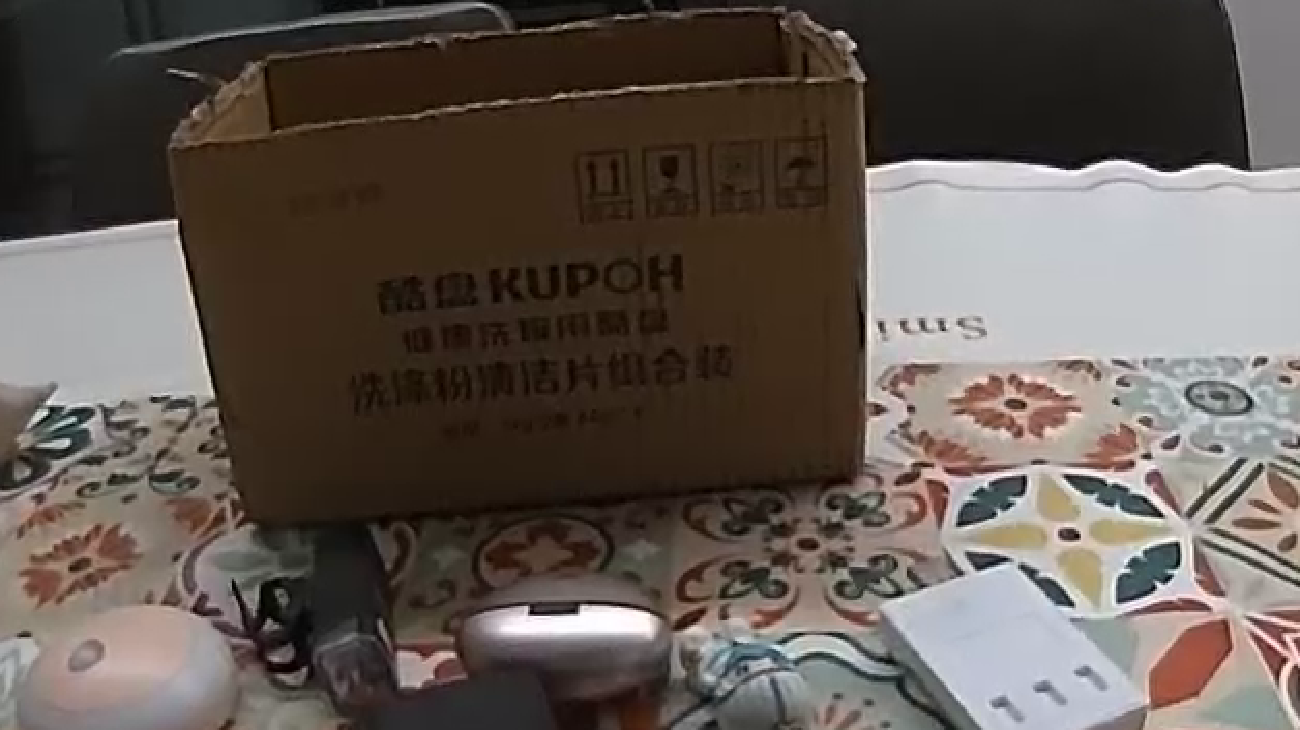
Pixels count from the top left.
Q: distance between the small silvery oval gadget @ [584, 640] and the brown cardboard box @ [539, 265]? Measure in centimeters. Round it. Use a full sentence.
The real-world distance between the small silvery oval gadget @ [584, 640] and the brown cardboard box @ [539, 265] is approximately 13 cm.
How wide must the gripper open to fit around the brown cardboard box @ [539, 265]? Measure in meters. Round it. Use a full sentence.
The width of the brown cardboard box @ [539, 265] is 0.23 m.
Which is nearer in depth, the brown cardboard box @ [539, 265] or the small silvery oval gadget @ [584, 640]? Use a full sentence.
When the brown cardboard box @ [539, 265] and the small silvery oval gadget @ [584, 640] are compared by distance to the camera, the closer is the small silvery oval gadget.
